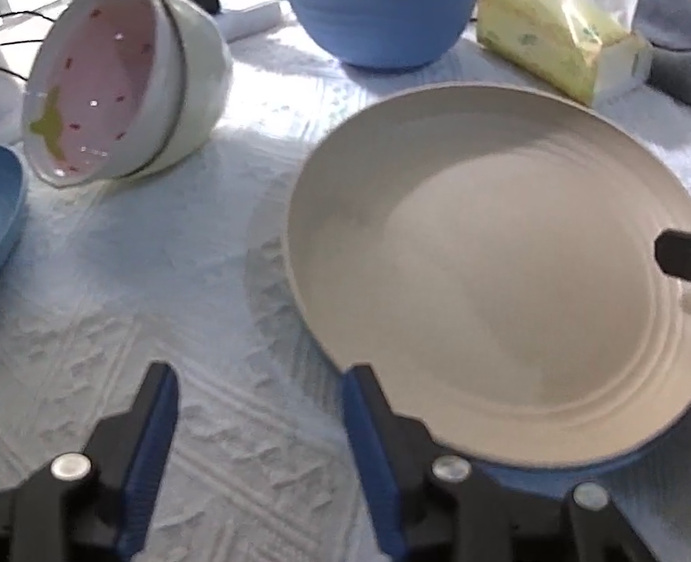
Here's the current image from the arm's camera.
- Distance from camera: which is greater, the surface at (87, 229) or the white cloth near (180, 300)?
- the surface at (87, 229)
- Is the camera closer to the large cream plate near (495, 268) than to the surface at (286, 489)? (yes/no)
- no
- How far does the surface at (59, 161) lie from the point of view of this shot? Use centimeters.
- roughly 23.0 cm
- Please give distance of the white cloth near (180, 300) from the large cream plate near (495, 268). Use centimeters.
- roughly 13.8 cm
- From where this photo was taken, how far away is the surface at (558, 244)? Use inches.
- roughly 8.1 in
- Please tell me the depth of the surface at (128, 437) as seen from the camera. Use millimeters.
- roughly 83 mm
